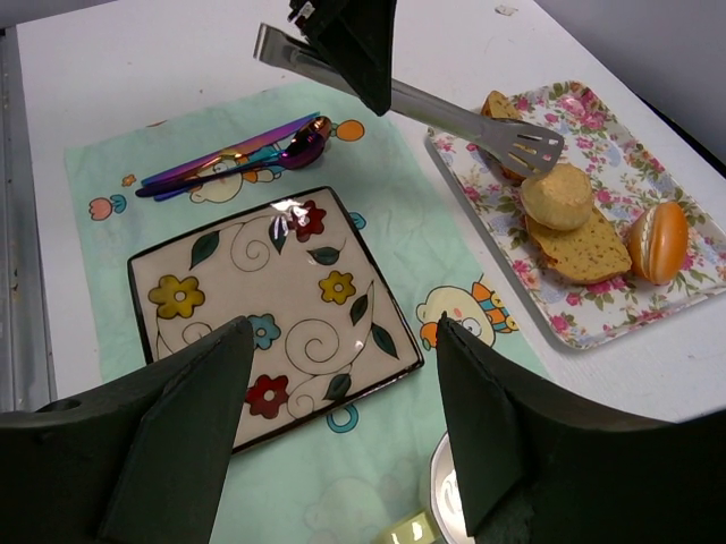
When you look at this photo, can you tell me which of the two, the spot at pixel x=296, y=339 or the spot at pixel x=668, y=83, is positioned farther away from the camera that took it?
The spot at pixel x=668, y=83
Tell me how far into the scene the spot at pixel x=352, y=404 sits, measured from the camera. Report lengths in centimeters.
About 36.9 centimetres
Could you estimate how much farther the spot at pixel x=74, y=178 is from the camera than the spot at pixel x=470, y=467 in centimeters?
About 38.2 centimetres
